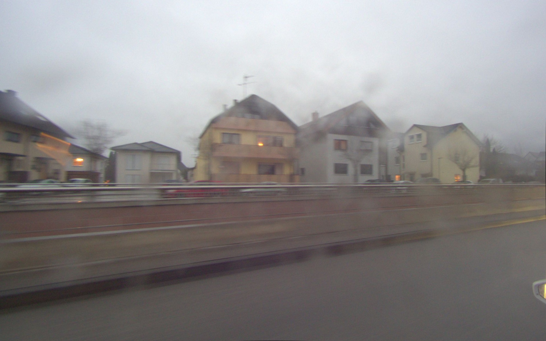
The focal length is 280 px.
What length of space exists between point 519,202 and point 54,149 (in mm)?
43120

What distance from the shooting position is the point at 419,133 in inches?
1596

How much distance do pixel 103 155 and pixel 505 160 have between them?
3831 cm

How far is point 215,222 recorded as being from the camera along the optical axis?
13.6m

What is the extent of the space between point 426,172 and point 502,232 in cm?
3543

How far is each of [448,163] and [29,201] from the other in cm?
4610

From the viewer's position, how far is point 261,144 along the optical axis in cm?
2802

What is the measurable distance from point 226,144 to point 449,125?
3292cm

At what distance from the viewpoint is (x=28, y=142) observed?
97.0ft

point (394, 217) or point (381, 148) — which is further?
point (381, 148)

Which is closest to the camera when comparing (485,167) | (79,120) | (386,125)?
(79,120)

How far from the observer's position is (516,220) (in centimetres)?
907

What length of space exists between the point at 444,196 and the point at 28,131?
124 ft

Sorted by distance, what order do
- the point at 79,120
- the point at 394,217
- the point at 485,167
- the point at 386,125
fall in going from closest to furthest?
the point at 394,217 < the point at 79,120 < the point at 386,125 < the point at 485,167

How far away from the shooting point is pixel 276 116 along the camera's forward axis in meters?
30.7

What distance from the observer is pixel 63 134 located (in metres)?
35.8

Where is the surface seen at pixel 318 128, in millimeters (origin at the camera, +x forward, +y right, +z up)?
(32204, 4968, 4853)

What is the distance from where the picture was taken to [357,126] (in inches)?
1332

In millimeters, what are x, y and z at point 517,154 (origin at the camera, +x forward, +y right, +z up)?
(33815, 29348, 2074)

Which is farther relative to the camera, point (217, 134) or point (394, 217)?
point (217, 134)

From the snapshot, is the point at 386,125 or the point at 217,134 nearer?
the point at 217,134

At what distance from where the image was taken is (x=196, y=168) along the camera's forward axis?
4318cm

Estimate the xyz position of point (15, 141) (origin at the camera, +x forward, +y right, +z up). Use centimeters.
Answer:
(2778, -2576, 300)
